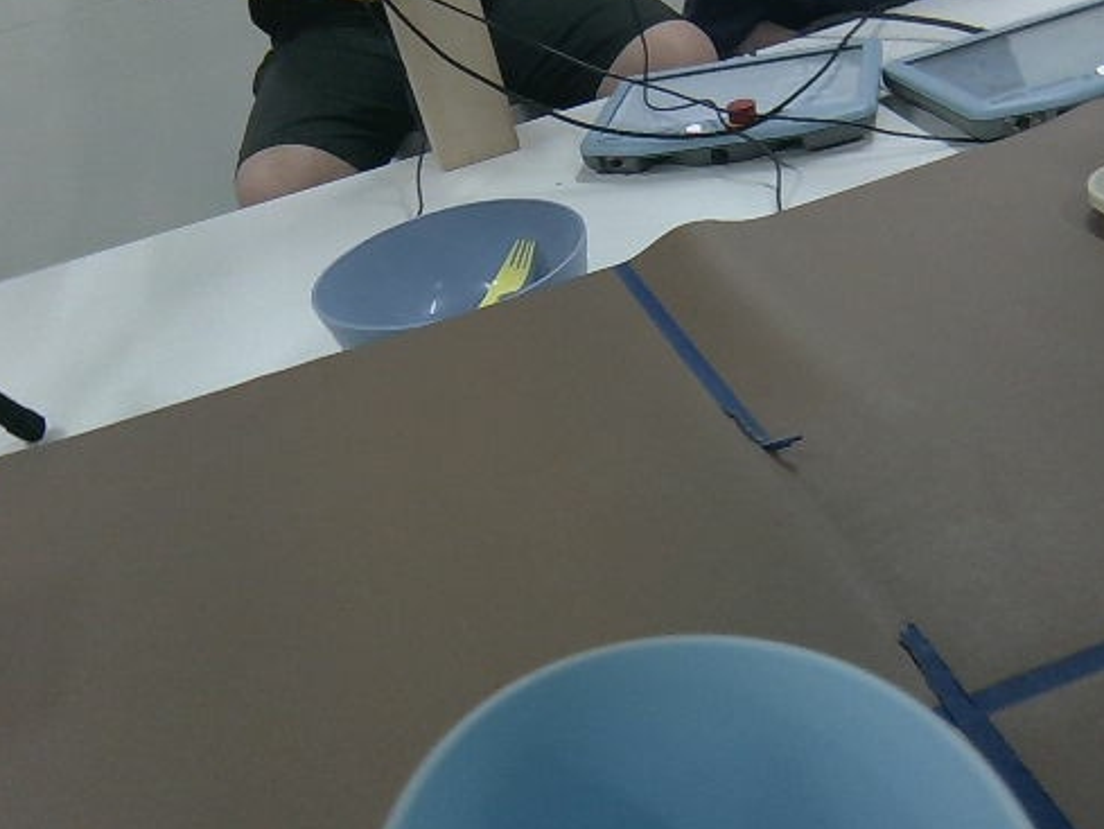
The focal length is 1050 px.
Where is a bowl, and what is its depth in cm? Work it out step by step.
Location: (423, 272)
Opposite edges: (314, 306), (580, 219)
Size in the image = sqrt((580 - 314)**2 + (306 - 219)**2) = 280 px
True size ~ 19.6 cm
Depth = focal length * true size / size in the image = 1050 * 19.6 / 280 = 73.5 cm
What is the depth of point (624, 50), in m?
1.303
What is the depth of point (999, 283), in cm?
54.5
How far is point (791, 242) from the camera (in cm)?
62.7
